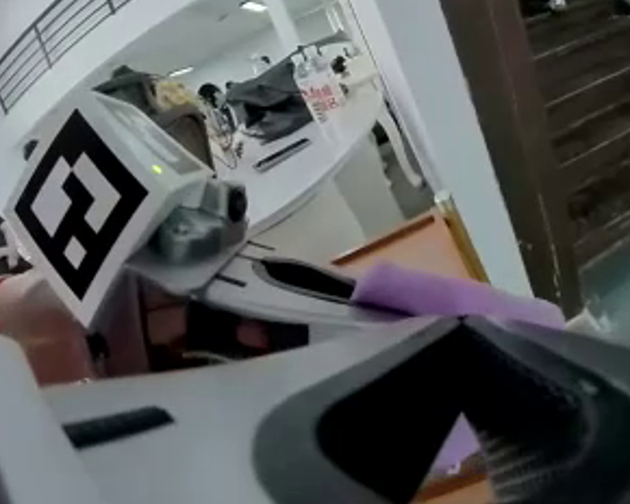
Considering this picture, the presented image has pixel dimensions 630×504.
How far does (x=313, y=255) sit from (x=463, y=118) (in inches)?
16.38

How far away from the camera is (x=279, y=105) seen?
112.0 cm

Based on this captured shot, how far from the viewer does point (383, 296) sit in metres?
0.162

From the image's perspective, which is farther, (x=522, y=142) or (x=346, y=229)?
(x=346, y=229)

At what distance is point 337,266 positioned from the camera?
546 mm

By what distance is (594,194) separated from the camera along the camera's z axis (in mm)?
893

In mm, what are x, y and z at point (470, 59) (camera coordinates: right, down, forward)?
(246, -327, 455)

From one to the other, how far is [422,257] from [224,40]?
17.135ft

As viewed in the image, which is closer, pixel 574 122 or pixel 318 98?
pixel 318 98

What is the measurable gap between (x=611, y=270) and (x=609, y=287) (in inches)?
2.81

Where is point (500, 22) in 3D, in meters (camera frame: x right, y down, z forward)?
(0.290, -0.389, 0.407)

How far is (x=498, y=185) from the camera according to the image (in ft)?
1.920

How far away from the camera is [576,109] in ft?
3.259

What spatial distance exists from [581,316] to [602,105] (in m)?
0.970

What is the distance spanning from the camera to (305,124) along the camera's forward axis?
3.699ft

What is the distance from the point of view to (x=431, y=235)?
0.468m

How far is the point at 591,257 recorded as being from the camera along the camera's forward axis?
33.52 inches

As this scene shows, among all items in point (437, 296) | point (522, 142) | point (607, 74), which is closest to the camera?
point (437, 296)

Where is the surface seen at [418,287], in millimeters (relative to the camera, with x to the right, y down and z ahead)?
(48, 18, 157)

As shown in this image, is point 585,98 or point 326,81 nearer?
point 326,81

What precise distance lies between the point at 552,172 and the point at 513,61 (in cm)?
26.4

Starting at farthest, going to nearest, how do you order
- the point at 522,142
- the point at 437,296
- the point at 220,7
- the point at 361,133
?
the point at 220,7
the point at 361,133
the point at 522,142
the point at 437,296

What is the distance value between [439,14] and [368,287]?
500mm
